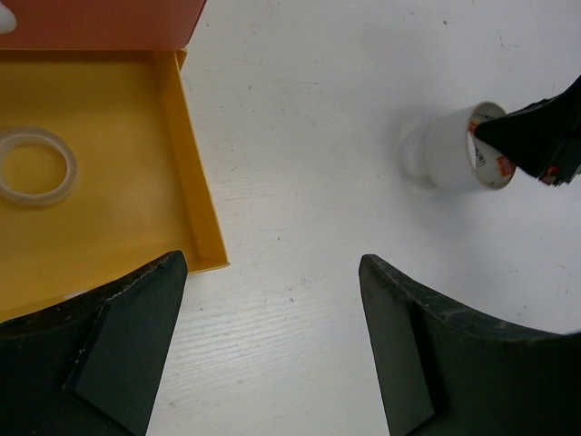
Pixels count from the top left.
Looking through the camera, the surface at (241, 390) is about 291 mm away.
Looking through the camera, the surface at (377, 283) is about 122 mm away.
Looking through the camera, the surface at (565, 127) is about 288 mm away.
